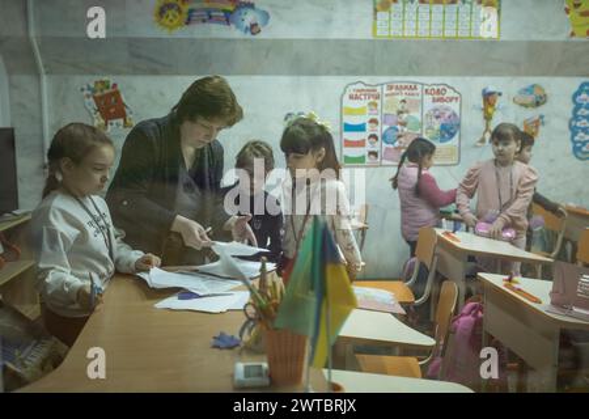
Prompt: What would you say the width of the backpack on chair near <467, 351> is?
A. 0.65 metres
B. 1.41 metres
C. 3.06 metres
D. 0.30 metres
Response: D. 0.30 metres

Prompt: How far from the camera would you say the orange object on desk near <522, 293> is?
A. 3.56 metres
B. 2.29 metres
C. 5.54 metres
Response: A. 3.56 metres

